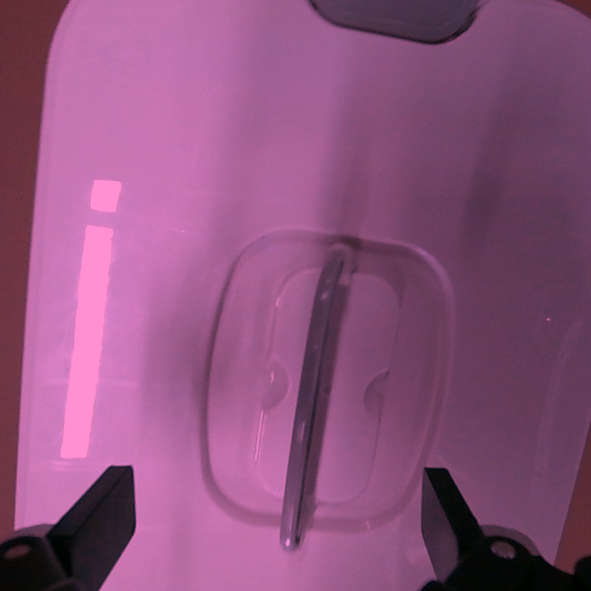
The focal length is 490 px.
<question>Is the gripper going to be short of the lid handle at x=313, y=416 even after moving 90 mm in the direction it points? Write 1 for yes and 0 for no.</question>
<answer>0</answer>
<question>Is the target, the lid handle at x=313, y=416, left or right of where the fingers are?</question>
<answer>Right</answer>
